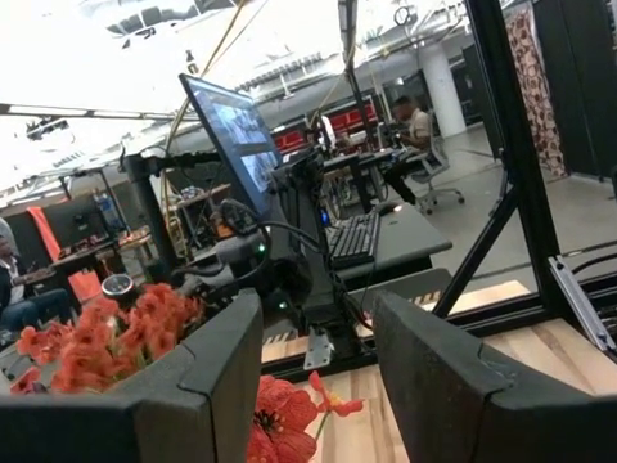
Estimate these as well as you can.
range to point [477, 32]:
0.61 m
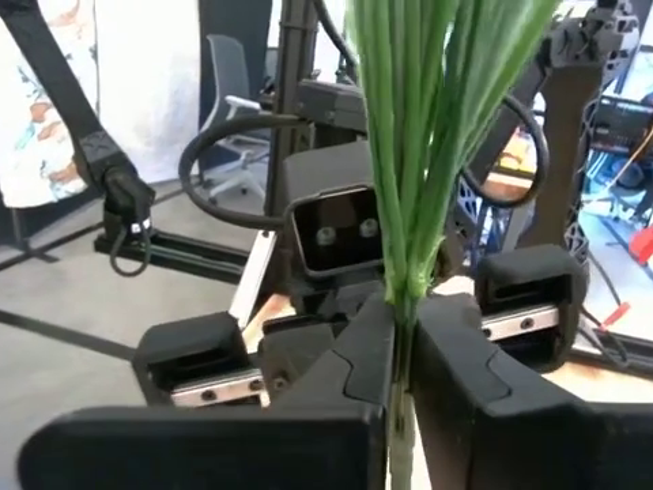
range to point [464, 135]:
0.08 m
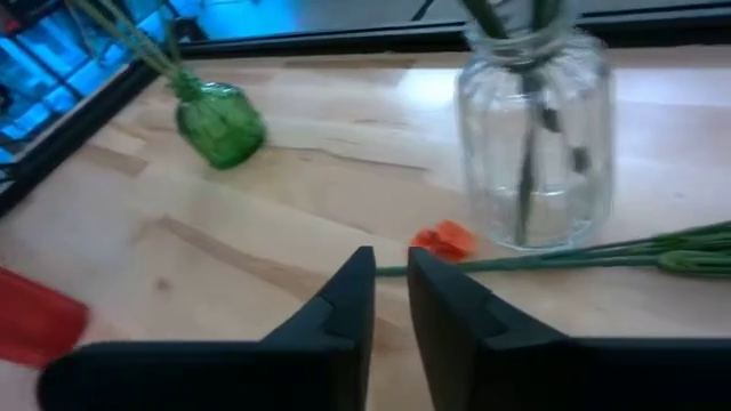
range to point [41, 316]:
0.25 m
